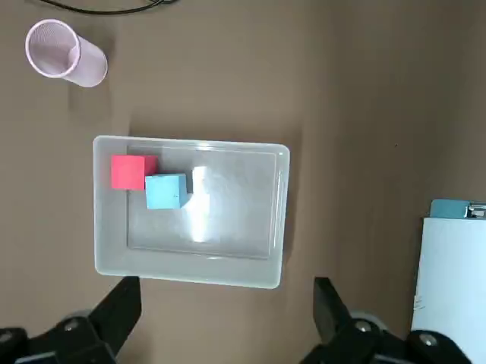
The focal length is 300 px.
[request] Please state the horizontal and vertical adjustment that aligns the gripper's axis with the red cube at (130, 172). Report lengths in cm.
[reply] 20.1 cm left; 2.8 cm up.
[request] How far forward until the jaws are level with the red cube at (130, 172), in cm?
[reply] ~36.9 cm.
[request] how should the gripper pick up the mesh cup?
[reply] Grip it gently by the rim or sides so the thin mesh doesn't get crushed.
[request] What distance lies between the light-blue cube at (166, 191) and the tips of the gripper, in cm?
[reply] ~39.2 cm.
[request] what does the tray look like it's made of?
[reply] translucent plastic
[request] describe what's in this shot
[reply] A top-down view of a brown surface with a clear tray holding a red and a blue cube, a pale mesh cup at upper left, a clipboard with white paper at right, a black cable at the top and black gripper parts along the bottom.
